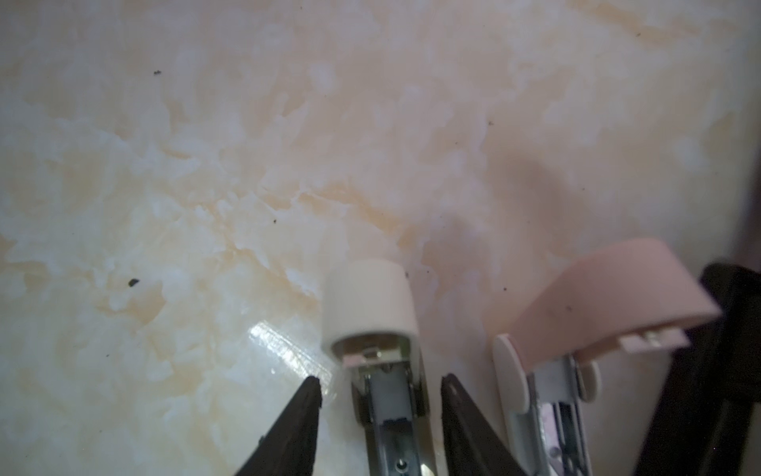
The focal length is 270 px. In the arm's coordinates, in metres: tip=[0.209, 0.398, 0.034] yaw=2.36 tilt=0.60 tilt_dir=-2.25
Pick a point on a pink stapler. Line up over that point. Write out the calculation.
Pink stapler: at (609, 296)
Going straight down, the gripper lands at: (376, 384)
Gap right in the picture ≈ 0.051 m
Gap up in the picture ≈ 0.034 m
Picture right, in the arm's axes = (cos(yaw), sin(yaw)) = (cos(2.36), sin(2.36)) = (-0.710, 0.704)
Picture up, in the arm's axes = (-sin(yaw), cos(yaw)) = (-0.704, -0.710)
Move = gap right × picture right + gap up × picture up = 0.051 × (-0.710, 0.704) + 0.034 × (-0.704, -0.710) = (-0.060, 0.012) m
New position = tip + move = (0.209, 0.398) + (-0.060, 0.012) = (0.149, 0.410) m
Distance to move = √((-0.060)² + 0.012²) = 0.061 m
Lined up before the move (within 0.02 m)? 0.061 ≥ 0.02, so no
